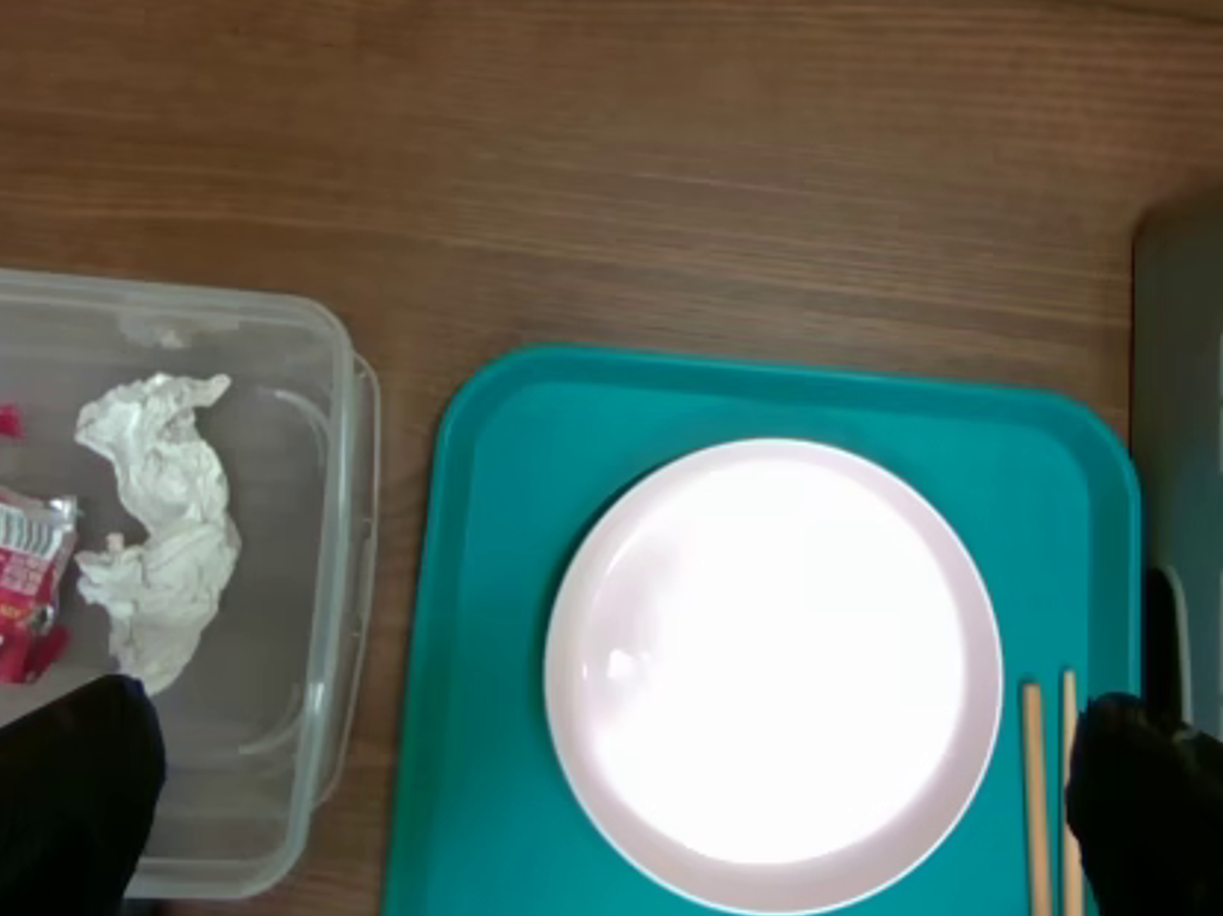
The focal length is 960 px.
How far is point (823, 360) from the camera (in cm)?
42.9
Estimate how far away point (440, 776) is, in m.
0.39
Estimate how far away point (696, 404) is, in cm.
41.8
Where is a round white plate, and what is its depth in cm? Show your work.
Location: (770, 649)
Edge pixels: (546, 677), (1000, 677)
Span in the image = 1000 − 546 = 454 px
True span ≈ 18.5 cm
Depth = focal length × true span / span in the image = 960 × 18.5 / 454 = 39.1 cm
